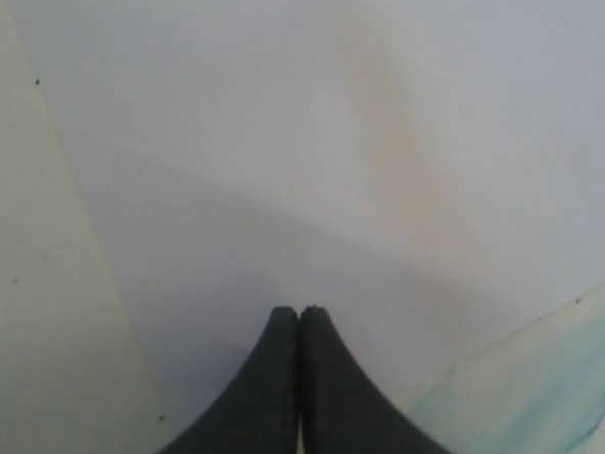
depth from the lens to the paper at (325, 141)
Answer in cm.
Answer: Estimated at 15.1 centimeters.
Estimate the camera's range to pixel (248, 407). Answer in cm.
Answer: 7.7 centimeters, roughly.
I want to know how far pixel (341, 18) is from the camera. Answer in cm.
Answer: Approximately 16.4 centimeters.
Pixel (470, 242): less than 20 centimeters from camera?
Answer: Yep.
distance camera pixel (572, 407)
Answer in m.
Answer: Somewhere near 0.147 meters.
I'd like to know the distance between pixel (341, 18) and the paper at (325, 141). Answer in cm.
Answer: That's roughly 4.5 centimeters.
